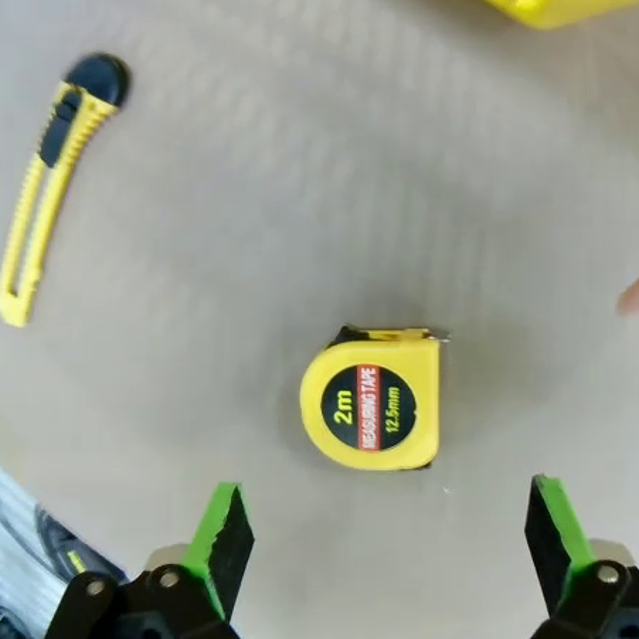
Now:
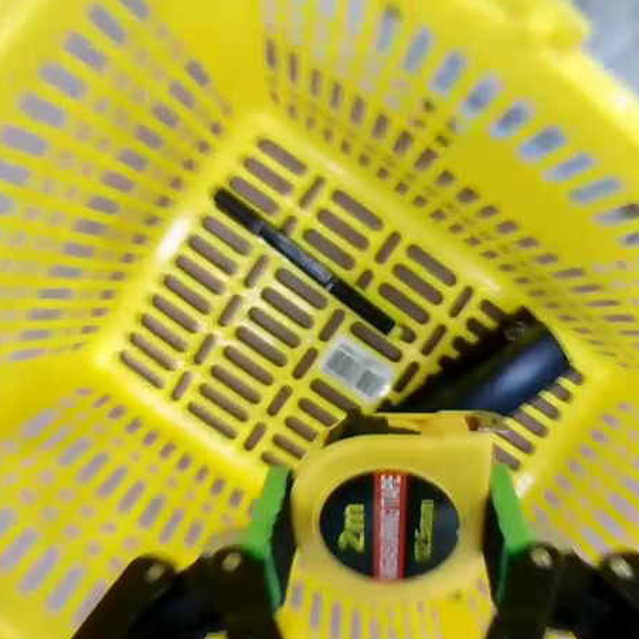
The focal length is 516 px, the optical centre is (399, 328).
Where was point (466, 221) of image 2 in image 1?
out of view
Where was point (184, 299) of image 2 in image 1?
out of view
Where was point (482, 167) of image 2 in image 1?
out of view
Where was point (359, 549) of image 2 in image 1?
moved
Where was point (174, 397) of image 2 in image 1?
out of view
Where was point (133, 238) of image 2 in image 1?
out of view
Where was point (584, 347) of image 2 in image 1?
out of view
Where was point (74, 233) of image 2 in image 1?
out of view
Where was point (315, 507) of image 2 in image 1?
moved
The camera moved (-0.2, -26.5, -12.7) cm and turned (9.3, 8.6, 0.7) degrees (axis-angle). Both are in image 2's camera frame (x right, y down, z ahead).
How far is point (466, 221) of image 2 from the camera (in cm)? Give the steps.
In image 1: out of view, so can't triangulate
Depth by eye ≈ 25.2 cm
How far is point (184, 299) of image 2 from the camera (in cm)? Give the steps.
In image 1: out of view, so can't triangulate
Depth by eye ≈ 28.3 cm
